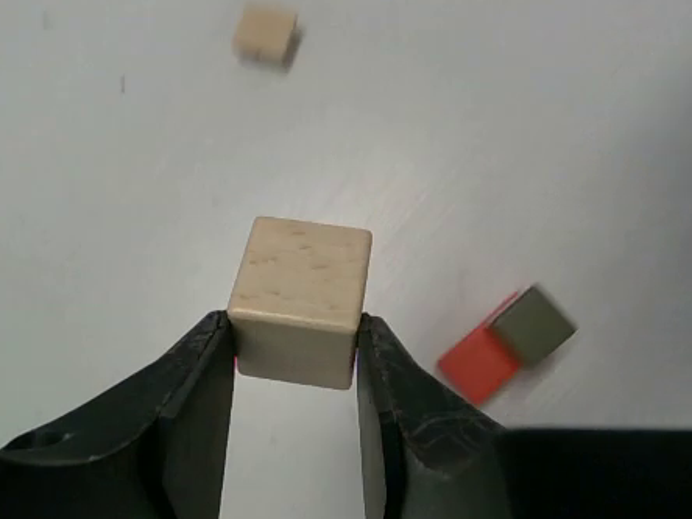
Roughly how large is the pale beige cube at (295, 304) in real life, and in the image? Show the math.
Actual size ≈ 3.9 cm
Edge pixels: (284, 381), (307, 224)
Apparent size = sqrt((307 - 284)^2 + (381 - 224)^2) = 159 px
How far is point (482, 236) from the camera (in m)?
0.357
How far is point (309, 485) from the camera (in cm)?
34.5
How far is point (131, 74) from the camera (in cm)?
39.9
